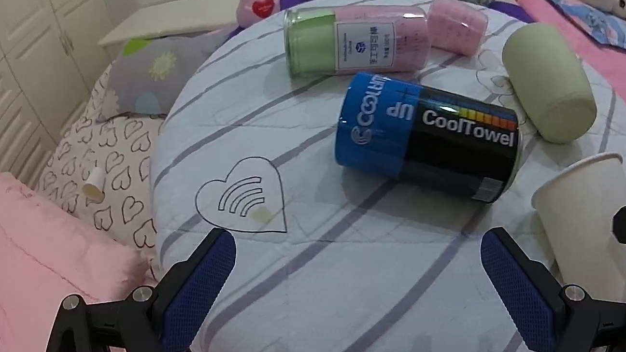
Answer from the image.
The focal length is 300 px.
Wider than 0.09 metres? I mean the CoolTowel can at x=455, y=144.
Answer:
No.
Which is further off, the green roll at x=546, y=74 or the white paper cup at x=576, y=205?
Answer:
green roll
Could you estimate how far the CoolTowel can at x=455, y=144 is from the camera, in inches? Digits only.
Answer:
6.3
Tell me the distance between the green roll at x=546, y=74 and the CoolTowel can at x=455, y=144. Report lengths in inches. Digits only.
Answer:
5.2
